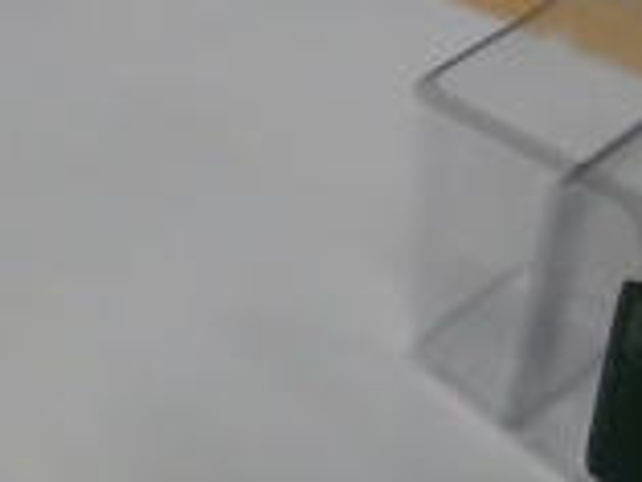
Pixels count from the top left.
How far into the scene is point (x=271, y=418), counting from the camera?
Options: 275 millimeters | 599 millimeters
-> 275 millimeters
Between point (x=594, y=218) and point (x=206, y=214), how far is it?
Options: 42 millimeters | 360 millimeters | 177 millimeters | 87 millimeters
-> 177 millimeters
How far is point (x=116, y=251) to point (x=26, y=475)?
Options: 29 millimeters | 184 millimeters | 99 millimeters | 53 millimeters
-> 99 millimeters
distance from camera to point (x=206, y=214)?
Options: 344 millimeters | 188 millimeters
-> 344 millimeters
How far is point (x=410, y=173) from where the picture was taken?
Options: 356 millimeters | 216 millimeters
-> 356 millimeters
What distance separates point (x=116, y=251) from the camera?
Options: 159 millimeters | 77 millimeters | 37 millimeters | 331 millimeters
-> 331 millimeters
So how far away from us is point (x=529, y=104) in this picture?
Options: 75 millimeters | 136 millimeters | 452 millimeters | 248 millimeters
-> 248 millimeters
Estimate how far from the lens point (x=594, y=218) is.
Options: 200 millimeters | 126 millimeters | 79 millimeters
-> 200 millimeters
